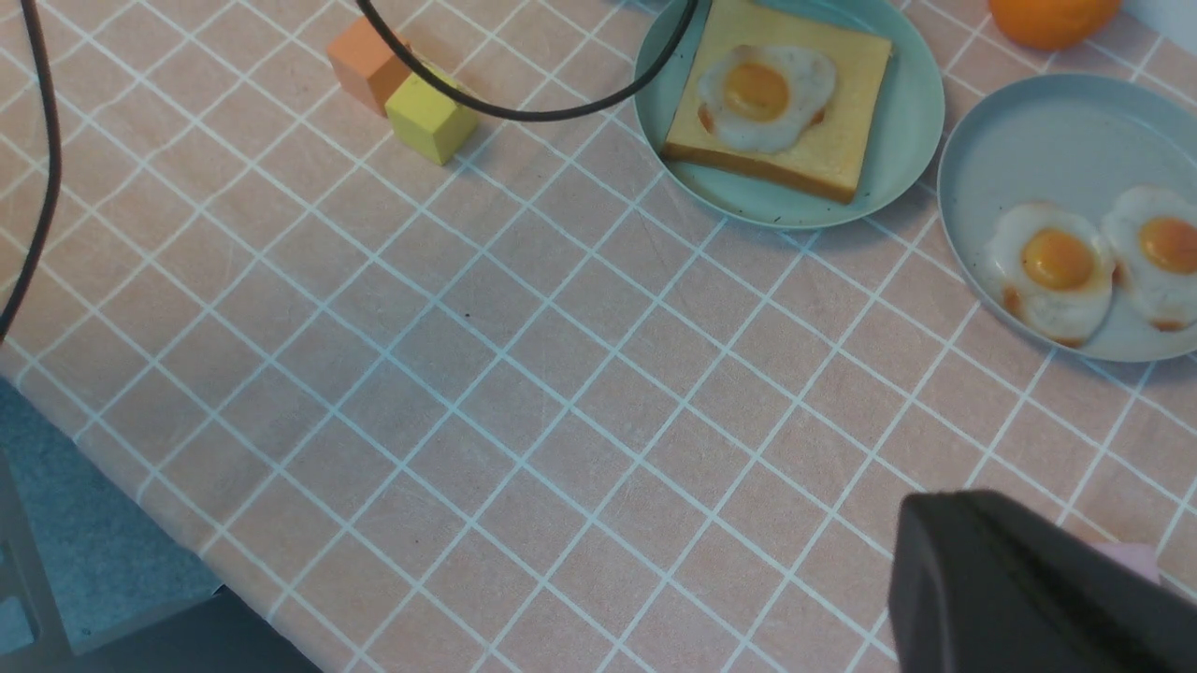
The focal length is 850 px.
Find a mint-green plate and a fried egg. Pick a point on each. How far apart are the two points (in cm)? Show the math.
Mint-green plate: at (754, 199), depth ≈ 50.6 cm
Fried egg: at (767, 90), depth ≈ 50.2 cm
Gap across the image ≈ 6.4 cm
Depth gap = 50.6 - 50.2 = 0.4 cm
Distance = sqrt(gap across the image^2 + depth gap^2) = sqrt(6.4^2 + 0.4^2) = 6.4 cm
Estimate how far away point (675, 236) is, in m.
0.499
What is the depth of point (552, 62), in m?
0.539
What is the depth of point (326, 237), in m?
0.492
